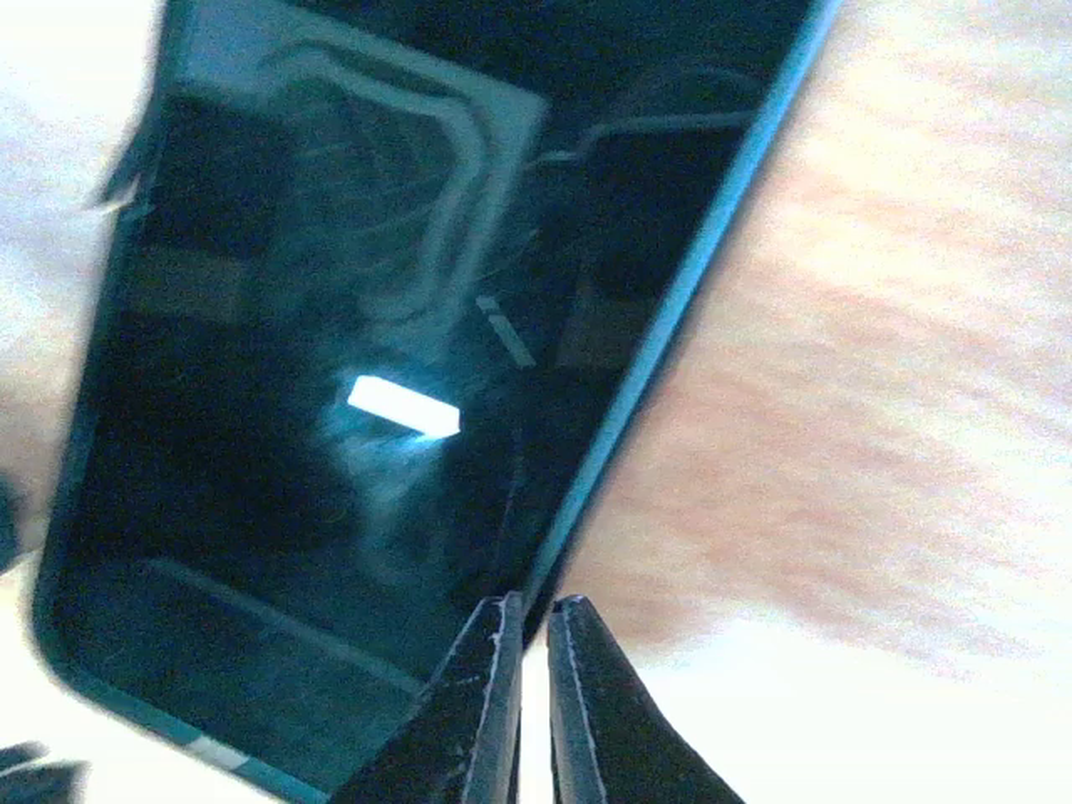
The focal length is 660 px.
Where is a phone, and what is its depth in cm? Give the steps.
Pixel: (419, 230)
Edge pixels: (110, 183), (622, 431)
Size in the image = sqrt((622 - 110)^2 + (431 - 183)^2) = 569 px
Actual size: about 8.8 cm
Depth = focal length * actual size / size in the image = 660 * 8.8 / 569 = 10.2 cm
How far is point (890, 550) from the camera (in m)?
0.099
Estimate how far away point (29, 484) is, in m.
0.114
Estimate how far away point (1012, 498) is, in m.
0.096
